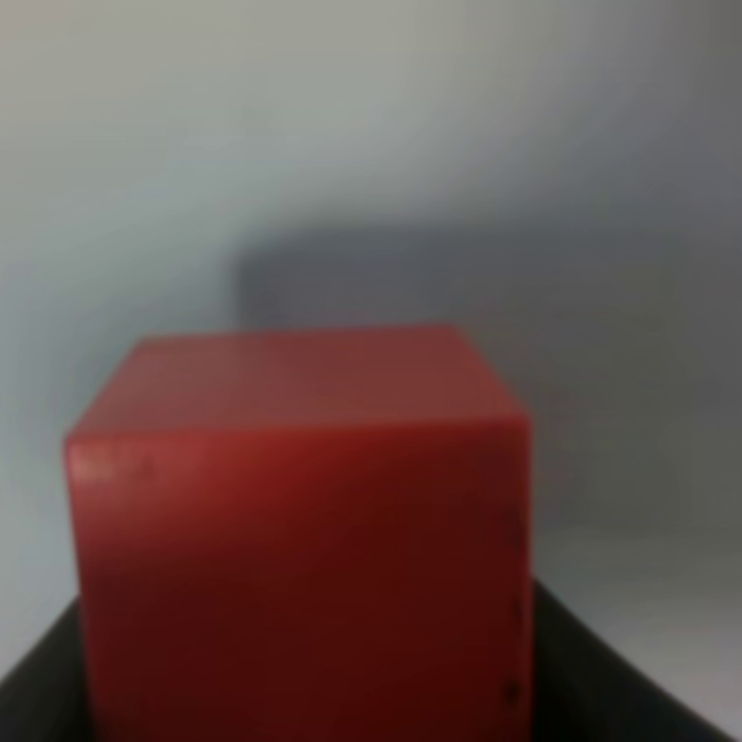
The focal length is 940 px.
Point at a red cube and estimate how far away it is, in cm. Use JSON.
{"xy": [302, 503], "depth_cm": 9.3}
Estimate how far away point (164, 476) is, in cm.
9.2
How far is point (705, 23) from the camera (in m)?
0.12
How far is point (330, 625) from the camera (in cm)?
9.6
